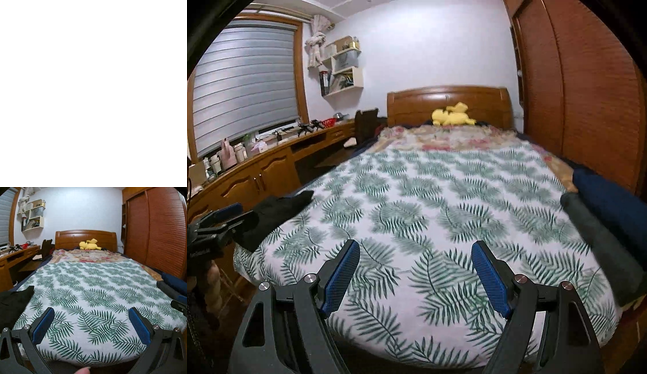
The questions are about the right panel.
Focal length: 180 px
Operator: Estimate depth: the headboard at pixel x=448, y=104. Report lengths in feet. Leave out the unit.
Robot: 5.8
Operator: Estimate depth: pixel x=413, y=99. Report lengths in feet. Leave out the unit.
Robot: 6.0
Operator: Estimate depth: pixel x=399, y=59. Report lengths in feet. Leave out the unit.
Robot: 5.3
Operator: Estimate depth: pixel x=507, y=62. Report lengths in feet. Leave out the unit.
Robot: 4.7
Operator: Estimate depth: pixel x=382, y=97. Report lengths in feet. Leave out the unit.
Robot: 6.1
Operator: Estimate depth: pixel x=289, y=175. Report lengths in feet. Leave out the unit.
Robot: 3.7
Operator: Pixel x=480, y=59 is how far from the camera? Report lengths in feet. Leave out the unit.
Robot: 4.9
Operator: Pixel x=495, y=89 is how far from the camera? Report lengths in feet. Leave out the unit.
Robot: 5.4
